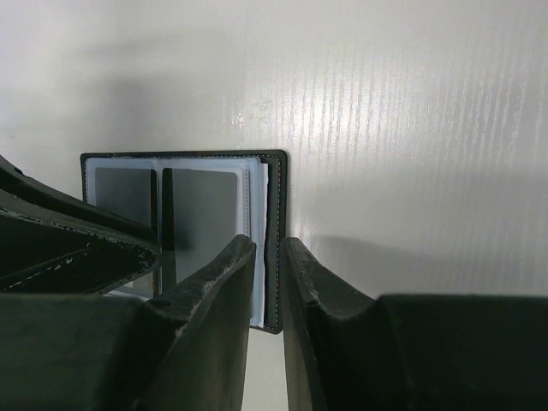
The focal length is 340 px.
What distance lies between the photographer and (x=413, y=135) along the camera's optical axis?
6.25 inches

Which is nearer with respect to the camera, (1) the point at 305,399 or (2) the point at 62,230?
(1) the point at 305,399

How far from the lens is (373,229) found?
169 millimetres

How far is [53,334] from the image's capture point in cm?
3.2

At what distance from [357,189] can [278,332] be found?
3.55 inches

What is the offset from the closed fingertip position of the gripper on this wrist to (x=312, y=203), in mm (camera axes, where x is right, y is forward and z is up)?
(24, 31, 18)

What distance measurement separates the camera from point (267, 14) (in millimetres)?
181

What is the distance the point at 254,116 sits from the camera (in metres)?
0.19

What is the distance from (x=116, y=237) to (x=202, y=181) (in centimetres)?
5.5

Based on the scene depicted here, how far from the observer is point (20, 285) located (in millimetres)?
151

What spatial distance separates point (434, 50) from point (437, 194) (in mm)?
66

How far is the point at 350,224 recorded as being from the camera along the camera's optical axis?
17.4 cm

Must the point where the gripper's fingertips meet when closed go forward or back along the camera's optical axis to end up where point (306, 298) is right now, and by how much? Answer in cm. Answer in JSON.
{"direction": "back", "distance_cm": 7.0}

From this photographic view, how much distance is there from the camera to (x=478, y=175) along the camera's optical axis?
15.0 centimetres

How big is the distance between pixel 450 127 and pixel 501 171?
1.14 inches

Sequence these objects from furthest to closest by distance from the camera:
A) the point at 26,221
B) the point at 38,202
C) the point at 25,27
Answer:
the point at 25,27 → the point at 38,202 → the point at 26,221

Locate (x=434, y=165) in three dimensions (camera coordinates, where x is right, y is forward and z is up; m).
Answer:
(0.076, 0.156, 0.017)

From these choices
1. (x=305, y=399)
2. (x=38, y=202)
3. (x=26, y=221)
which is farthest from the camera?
(x=38, y=202)

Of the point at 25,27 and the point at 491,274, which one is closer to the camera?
the point at 491,274

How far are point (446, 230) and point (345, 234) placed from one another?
0.05 m

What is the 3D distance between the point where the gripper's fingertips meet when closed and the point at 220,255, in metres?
0.04

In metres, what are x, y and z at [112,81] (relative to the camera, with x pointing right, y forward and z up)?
(-0.108, 0.227, 0.082)

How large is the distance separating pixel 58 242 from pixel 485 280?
199 mm

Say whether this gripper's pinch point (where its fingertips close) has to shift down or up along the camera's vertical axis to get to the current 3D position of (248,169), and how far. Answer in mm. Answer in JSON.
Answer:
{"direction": "up", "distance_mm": 36}

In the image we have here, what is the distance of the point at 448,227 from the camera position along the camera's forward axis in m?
0.16

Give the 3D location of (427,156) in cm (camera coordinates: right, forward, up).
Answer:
(7.3, 15.7, 2.2)
